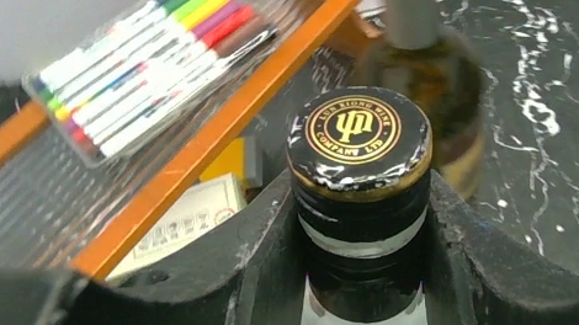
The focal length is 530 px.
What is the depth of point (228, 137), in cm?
32.7
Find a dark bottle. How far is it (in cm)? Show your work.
Position in the image: (421, 62)
Endpoints: (355, 67), (459, 35)
Apparent span = sqrt((459 - 355)**2 + (67 - 35)**2) = 109 px
Physical span ~ 5.9 cm
Distance from the camera = focal length * physical span / apparent span = 530 * 5.9 / 109 = 28.7 cm
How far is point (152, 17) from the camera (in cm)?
37.8
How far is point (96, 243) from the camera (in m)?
0.292
